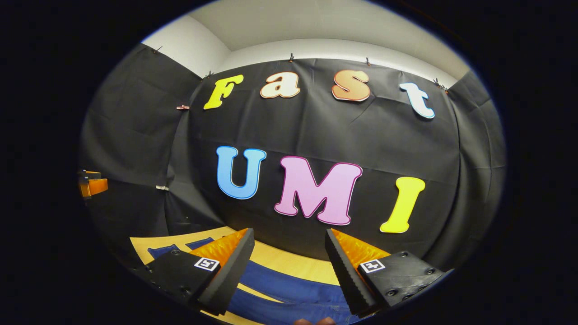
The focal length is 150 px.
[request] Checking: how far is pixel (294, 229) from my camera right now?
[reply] Approx. 0.668 metres.
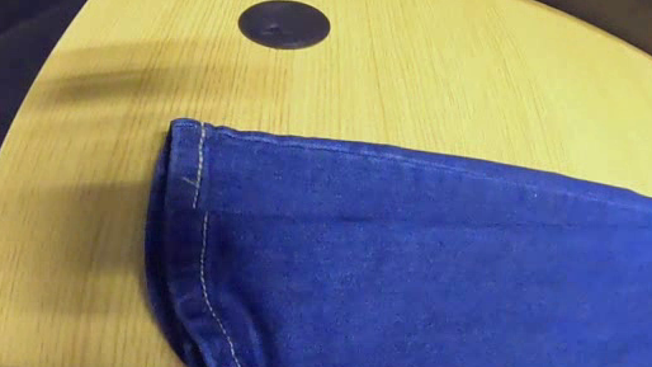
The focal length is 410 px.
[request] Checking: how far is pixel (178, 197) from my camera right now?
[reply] Approx. 0.153 metres.
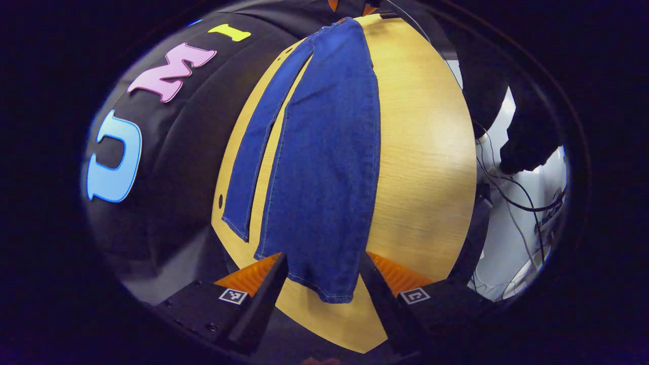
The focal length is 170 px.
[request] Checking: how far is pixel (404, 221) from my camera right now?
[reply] Approx. 0.127 metres.
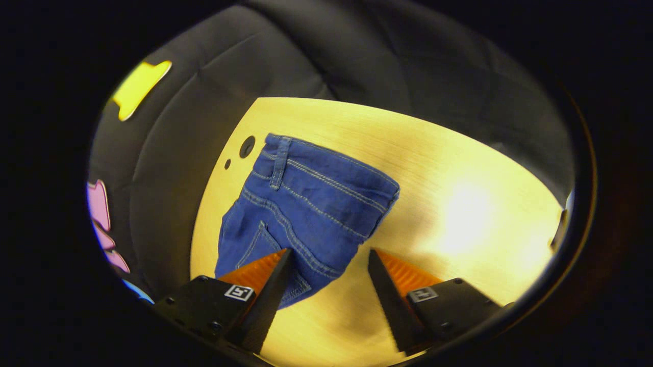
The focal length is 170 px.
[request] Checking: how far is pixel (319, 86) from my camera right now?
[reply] Approx. 0.463 metres.
